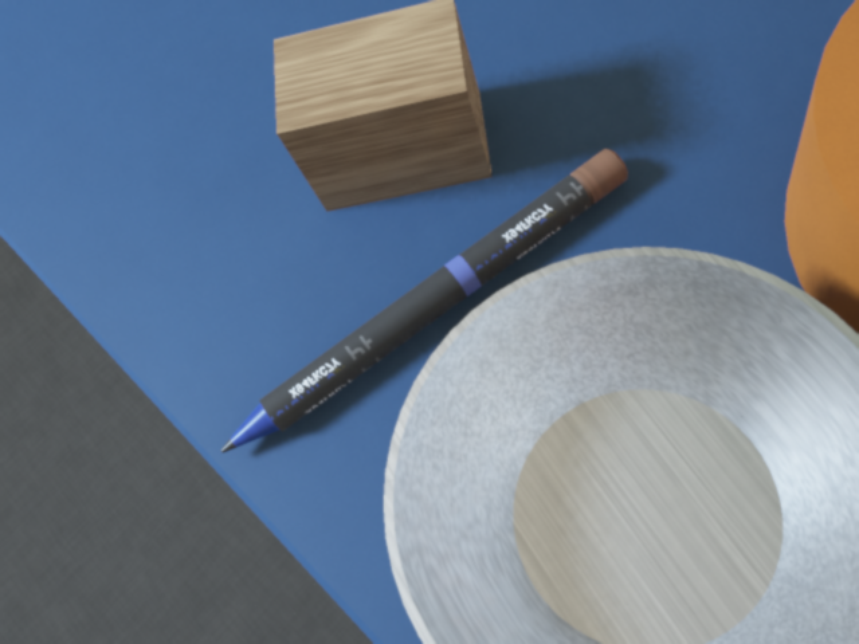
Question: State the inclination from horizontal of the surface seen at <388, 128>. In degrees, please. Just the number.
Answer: 90

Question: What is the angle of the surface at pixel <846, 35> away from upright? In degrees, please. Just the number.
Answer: 90

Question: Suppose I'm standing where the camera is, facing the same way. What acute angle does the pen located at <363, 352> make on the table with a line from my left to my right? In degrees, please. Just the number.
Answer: 34

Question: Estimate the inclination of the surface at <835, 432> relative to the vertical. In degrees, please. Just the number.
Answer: 38

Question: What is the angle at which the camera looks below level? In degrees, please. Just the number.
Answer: 63

